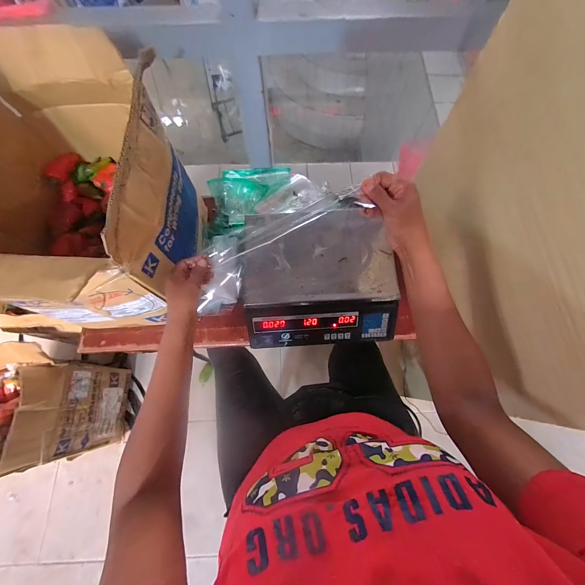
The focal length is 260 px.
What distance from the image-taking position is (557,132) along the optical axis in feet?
0.984

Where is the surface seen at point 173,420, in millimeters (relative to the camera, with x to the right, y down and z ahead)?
(-162, 174, 356)

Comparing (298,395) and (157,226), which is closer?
(157,226)

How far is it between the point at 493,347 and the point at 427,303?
0.170 m

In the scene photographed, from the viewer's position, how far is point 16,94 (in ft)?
1.522

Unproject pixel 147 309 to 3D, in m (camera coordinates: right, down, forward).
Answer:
(-0.271, 0.032, 0.491)

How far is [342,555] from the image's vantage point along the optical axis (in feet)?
0.646

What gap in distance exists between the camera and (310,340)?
24.44 inches

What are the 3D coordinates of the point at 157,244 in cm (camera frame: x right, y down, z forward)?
(-22.4, -8.0, 43.4)

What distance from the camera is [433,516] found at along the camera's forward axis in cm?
20.4

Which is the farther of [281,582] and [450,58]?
[450,58]

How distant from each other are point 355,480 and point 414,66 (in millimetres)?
2188

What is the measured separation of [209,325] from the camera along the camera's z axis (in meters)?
0.666

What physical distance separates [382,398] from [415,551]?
552 millimetres

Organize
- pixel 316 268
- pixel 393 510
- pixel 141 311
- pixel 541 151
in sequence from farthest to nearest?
pixel 316 268
pixel 141 311
pixel 541 151
pixel 393 510

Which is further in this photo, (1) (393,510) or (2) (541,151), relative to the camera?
(2) (541,151)

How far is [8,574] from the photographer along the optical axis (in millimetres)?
868

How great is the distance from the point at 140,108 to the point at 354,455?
1.854 feet

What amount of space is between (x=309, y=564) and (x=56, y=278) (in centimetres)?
39.4

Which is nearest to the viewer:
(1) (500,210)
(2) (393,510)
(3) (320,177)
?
(2) (393,510)

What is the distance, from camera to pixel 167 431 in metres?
0.346

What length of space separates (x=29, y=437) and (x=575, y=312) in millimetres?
1077

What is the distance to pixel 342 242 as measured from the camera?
23.37 inches
